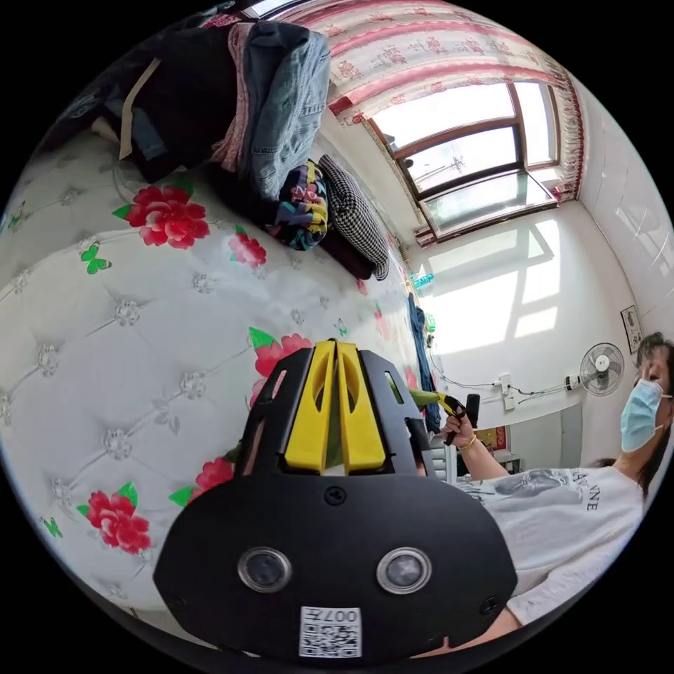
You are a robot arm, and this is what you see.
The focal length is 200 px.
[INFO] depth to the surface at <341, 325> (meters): 0.67
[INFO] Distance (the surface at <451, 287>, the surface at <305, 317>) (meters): 2.44
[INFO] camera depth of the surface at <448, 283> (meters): 2.32
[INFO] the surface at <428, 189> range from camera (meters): 2.04
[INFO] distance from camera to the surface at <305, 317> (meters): 0.53
